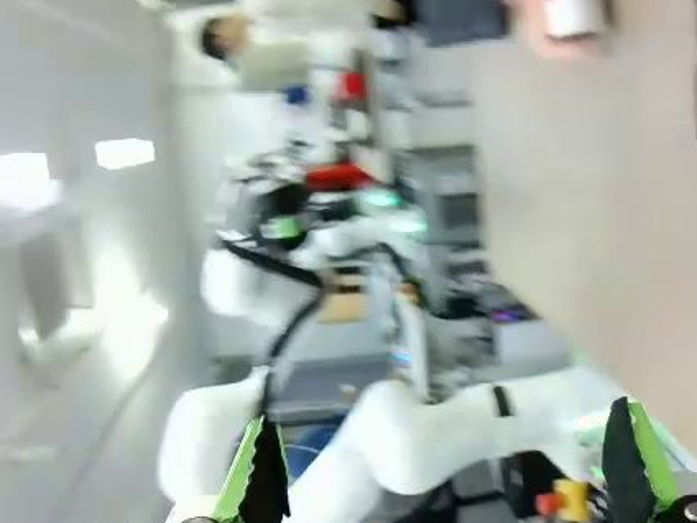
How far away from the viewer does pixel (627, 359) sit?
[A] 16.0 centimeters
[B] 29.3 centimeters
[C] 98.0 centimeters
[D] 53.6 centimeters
D
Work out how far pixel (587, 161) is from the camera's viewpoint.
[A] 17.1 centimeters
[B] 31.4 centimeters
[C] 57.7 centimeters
C
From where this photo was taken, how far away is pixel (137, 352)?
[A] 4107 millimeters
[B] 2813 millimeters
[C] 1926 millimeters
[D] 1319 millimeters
A
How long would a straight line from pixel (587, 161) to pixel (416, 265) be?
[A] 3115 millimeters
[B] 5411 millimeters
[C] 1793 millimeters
C
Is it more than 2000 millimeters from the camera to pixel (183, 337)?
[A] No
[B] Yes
B
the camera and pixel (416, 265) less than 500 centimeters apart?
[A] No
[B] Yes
B
